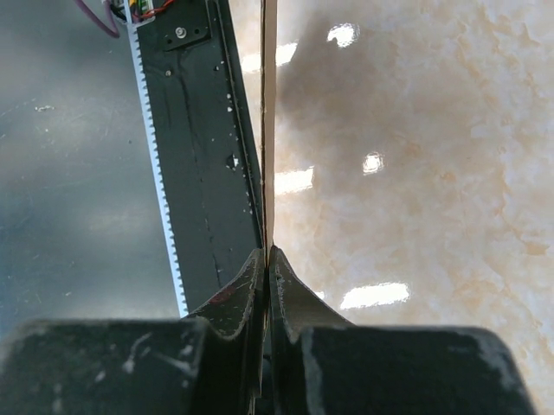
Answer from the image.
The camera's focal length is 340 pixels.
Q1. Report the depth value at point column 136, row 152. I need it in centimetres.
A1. 46.4 cm

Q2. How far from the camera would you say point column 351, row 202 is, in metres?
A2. 0.395 m

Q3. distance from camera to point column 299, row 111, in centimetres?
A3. 40.7 cm

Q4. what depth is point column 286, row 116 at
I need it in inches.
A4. 16.2 in

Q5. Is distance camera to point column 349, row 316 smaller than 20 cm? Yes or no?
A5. no

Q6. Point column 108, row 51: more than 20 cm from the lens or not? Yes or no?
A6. yes

